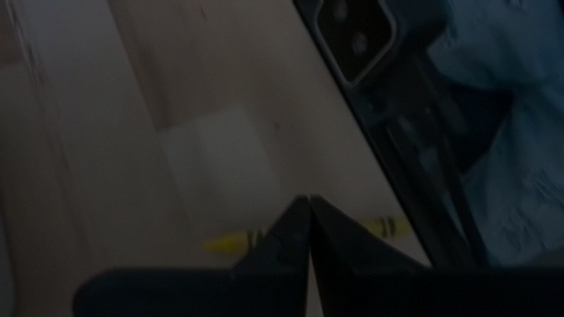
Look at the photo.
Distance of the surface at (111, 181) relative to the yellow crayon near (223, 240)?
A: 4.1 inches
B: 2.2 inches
B
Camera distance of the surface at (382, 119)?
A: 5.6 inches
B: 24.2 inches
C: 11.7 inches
A
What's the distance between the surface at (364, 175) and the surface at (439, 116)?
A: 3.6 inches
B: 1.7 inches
B
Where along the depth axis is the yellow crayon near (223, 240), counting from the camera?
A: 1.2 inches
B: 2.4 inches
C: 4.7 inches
C
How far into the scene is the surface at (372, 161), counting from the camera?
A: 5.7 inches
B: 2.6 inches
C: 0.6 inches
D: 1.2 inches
A
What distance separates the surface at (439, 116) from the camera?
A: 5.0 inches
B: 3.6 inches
A
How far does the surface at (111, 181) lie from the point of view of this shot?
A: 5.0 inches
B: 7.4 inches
A
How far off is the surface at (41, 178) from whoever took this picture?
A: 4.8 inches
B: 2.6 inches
A
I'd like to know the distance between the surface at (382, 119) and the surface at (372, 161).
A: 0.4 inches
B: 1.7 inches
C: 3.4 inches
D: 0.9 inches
D
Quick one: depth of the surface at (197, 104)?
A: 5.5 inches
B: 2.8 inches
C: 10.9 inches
A
